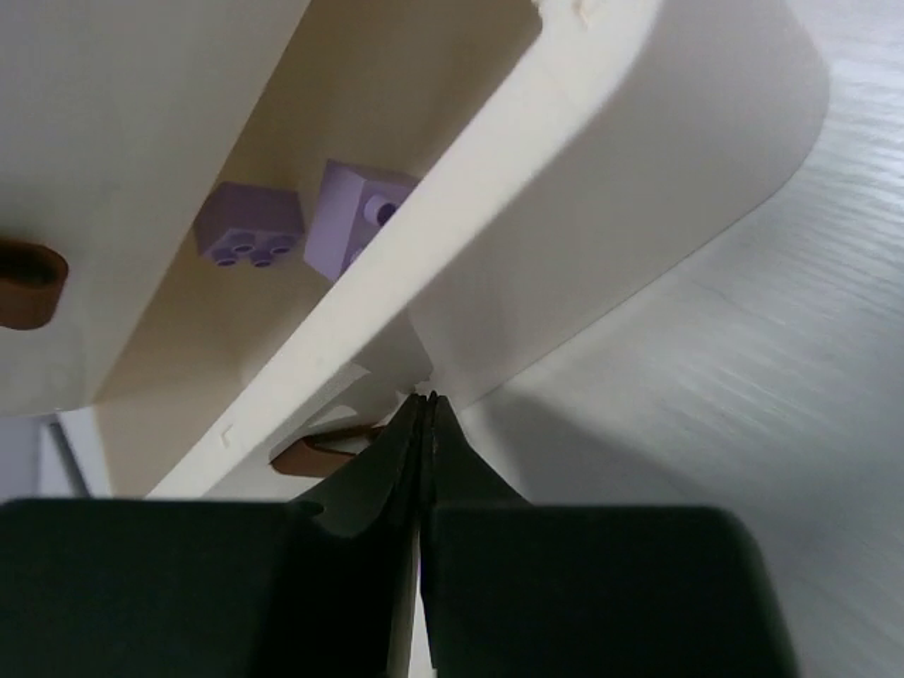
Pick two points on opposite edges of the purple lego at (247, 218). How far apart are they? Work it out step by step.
Real span ≈ 2.8 cm
Opposite edges: (246, 257), (249, 185)
Apparent span = √((249 − 246)² + (257 − 185)²) = 72 px
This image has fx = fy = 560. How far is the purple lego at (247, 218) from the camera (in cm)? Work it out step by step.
Distance = focal length × real span ÷ apparent span = 560 × 2.8 ÷ 72 = 21.8 cm
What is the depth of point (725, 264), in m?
0.126
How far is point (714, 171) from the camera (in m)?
0.092
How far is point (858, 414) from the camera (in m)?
0.110
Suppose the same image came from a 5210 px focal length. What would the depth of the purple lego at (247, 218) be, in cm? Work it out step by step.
Distance = focal length × real span ÷ apparent span = 5210 × 2.8 ÷ 72 = 202.6 cm
